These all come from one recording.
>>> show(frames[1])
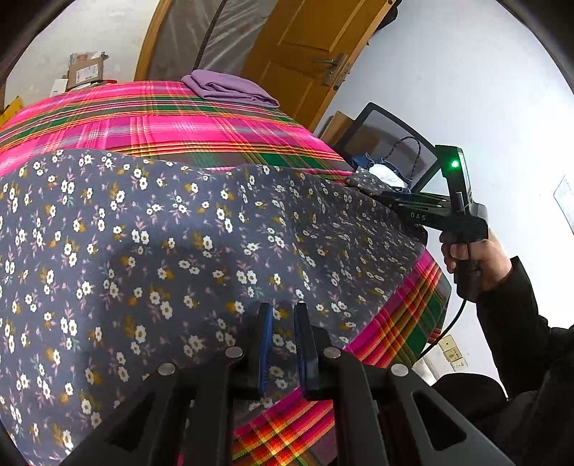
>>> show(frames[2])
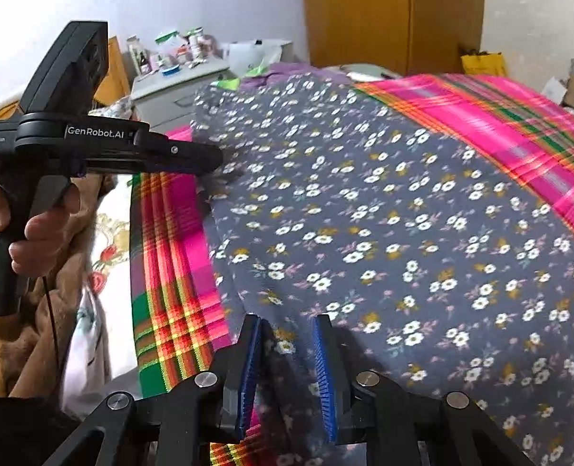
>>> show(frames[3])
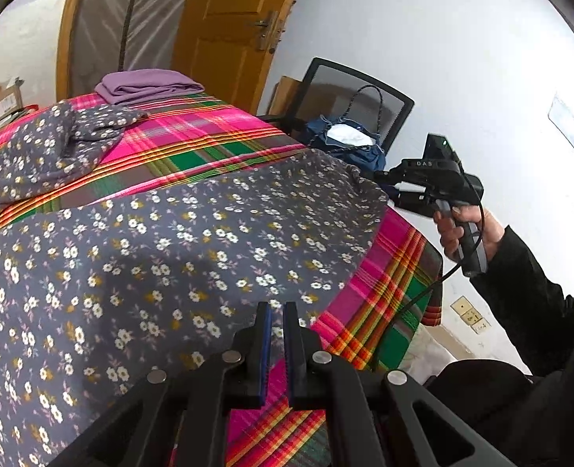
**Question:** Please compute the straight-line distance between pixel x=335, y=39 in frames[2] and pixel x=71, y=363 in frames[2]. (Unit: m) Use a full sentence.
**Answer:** The vector from pixel x=335, y=39 in frames[2] to pixel x=71, y=363 in frames[2] has a length of 1.503 meters.

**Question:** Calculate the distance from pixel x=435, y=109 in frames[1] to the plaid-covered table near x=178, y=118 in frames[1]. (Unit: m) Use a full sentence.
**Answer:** In the real scene, pixel x=435, y=109 in frames[1] and the plaid-covered table near x=178, y=118 in frames[1] are separated by 1.064 meters, point to point.

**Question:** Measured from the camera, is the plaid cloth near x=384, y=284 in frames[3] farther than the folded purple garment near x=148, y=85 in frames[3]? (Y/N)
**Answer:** N

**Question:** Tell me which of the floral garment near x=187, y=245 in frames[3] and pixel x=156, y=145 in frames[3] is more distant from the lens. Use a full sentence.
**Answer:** Between the floral garment near x=187, y=245 in frames[3] and pixel x=156, y=145 in frames[3], the one lying at greater depth is pixel x=156, y=145 in frames[3].

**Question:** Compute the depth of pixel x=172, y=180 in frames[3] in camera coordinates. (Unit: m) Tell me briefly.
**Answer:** Pixel x=172, y=180 in frames[3] sits 0.222 meters from the camera.

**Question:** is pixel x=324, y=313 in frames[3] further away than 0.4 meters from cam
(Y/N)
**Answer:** N

